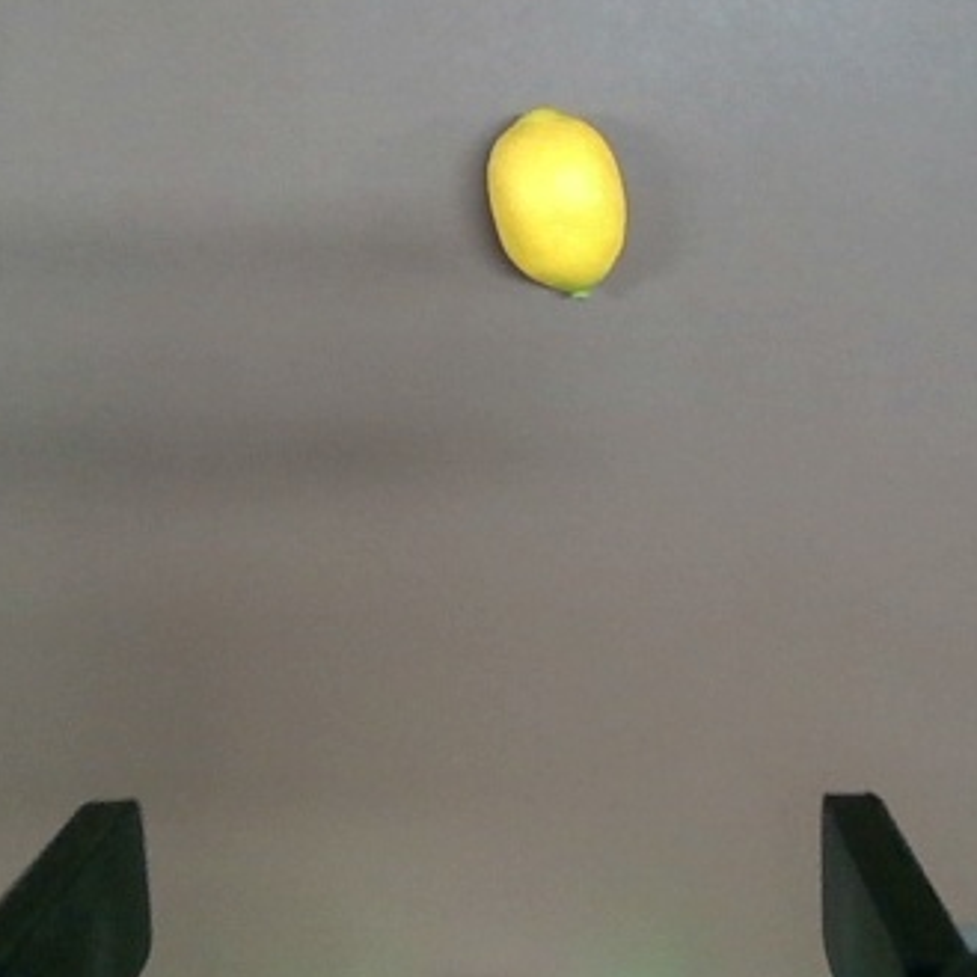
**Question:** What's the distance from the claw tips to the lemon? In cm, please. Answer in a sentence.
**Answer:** I estimate 38.9 centimeters.

